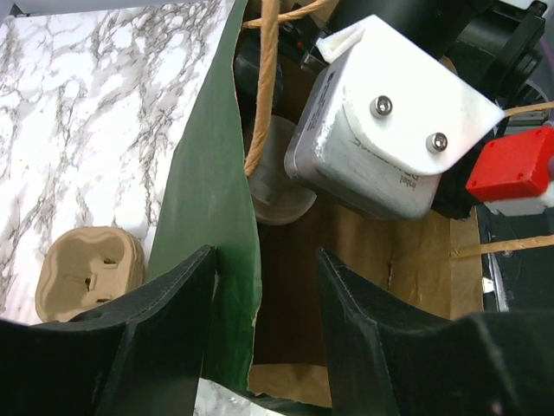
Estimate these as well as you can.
I need to know which is nearer the camera, the point at (x=361, y=162) or the point at (x=74, y=97). Tell me briefly.
Answer:
Going with the point at (x=361, y=162).
Please tell me the depth of the point at (x=50, y=126) as seen from the camera. No need to be exact. Tell me briefly.
Answer:
I'd estimate 53 centimeters.
Please tell me whether the point at (x=241, y=68) or the point at (x=406, y=319) is farther from the camera. Tell me briefly.
Answer:
I think the point at (x=241, y=68).
i need the depth for the point at (x=411, y=164)
No need to be exact. Tell me briefly.
Answer:
Looks like 9 centimeters.
How far back from the lens is the point at (x=138, y=22)? No need to be exact. Tell me briefly.
Answer:
About 58 centimeters from the camera.
What's the as-the-crow-flies distance from the point at (x=361, y=162) to the point at (x=241, y=68)? No need to be exact. Tell me briefly.
Answer:
About 7 centimeters apart.
